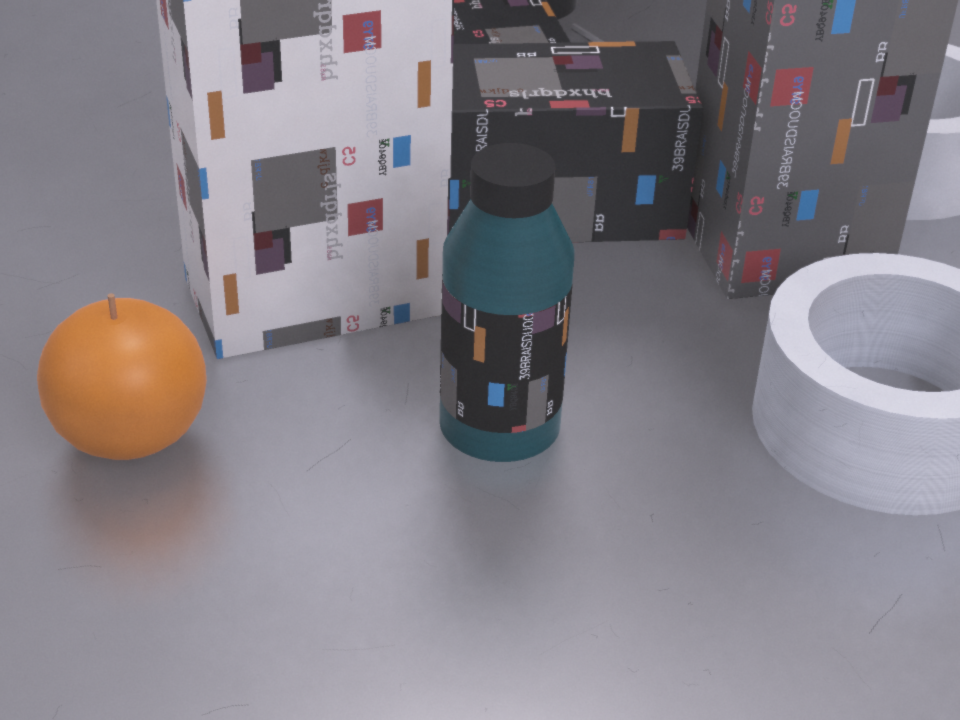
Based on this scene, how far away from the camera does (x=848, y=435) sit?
0.573 metres

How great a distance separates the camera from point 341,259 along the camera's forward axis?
64.0 cm

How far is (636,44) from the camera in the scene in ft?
2.403

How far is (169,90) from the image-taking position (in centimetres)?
62.4

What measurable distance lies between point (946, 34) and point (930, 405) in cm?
16.6

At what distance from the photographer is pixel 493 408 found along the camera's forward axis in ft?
1.924

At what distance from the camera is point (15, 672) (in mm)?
513

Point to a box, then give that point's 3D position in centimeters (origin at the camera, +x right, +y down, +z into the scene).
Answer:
(589, 127), at (4.9, -10.3, 68.8)

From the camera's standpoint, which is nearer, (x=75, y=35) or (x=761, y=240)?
(x=761, y=240)

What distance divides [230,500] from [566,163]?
22.7 cm

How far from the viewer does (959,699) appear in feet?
1.695

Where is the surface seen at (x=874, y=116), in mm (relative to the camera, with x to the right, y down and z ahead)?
(165, -102, 648)

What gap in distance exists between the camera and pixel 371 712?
50.5cm

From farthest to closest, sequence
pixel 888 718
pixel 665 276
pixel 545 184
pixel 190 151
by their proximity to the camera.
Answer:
pixel 665 276 > pixel 190 151 > pixel 545 184 > pixel 888 718

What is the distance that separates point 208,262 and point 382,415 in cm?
9.2

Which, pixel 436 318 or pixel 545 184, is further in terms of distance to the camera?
pixel 436 318

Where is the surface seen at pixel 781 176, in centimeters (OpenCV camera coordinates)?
(12.8, -7.8, 65.7)

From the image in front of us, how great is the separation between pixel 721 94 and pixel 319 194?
0.607ft
